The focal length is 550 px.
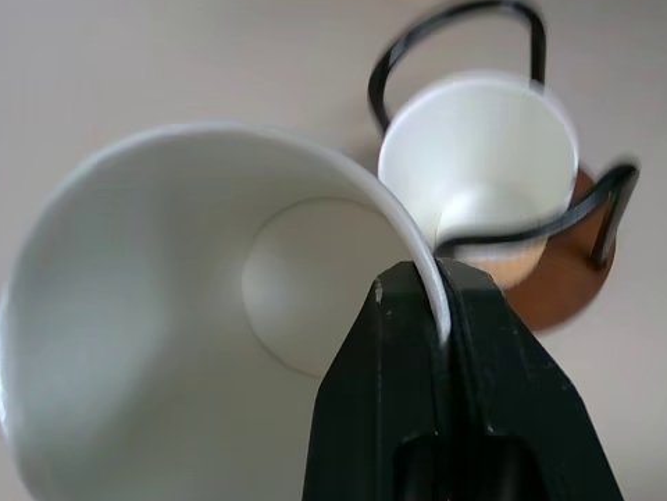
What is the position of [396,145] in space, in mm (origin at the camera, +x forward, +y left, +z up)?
(225, -26, 43)

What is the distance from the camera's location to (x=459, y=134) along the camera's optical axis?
23.7cm

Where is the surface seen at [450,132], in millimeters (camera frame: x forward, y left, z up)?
(236, -51, 51)

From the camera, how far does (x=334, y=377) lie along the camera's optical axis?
0.07 meters

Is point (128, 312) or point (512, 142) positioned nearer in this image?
point (128, 312)

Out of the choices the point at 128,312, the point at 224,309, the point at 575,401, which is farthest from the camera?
the point at 224,309

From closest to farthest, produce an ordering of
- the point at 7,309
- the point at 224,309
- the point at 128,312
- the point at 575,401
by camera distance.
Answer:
the point at 575,401 → the point at 7,309 → the point at 128,312 → the point at 224,309

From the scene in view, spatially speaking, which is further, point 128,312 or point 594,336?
point 594,336

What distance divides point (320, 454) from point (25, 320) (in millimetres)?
60

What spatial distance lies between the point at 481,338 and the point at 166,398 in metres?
0.08

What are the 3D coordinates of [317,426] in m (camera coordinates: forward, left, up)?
(0.062, 0.002, -0.020)

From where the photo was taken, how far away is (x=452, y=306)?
0.240 ft

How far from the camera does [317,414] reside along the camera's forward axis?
63mm

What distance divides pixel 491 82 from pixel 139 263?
0.16 metres

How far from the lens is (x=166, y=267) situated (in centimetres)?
12.5

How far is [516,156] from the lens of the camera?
23.5cm

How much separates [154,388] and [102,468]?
1.00 inches

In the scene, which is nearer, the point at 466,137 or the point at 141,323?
the point at 141,323

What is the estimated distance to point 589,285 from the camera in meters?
0.26

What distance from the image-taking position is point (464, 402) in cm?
6.3

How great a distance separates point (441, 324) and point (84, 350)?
0.07 meters

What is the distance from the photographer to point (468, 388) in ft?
0.20

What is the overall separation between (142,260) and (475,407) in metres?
0.08
